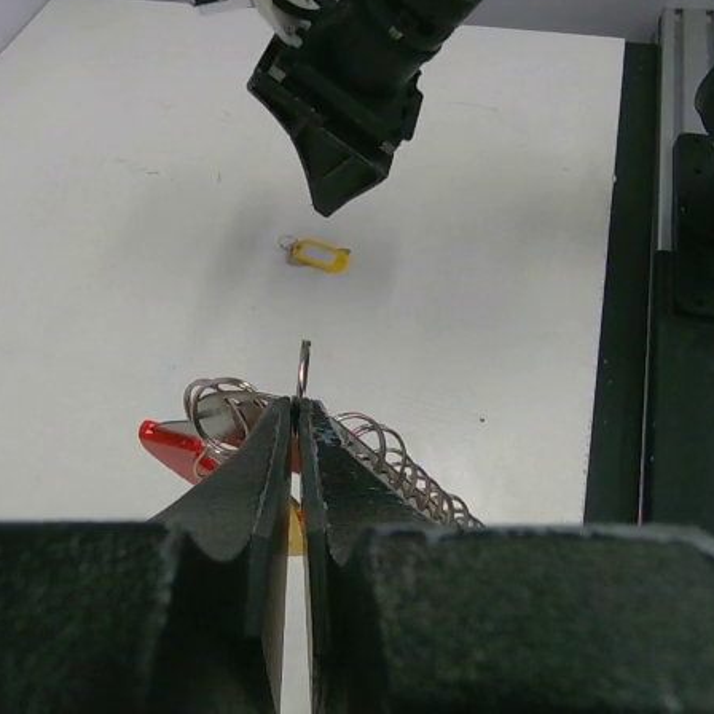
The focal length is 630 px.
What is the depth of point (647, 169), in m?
0.550
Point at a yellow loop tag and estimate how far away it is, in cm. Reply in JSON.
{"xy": [303, 251], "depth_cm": 52.9}
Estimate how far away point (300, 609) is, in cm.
37.7
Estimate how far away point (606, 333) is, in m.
0.466
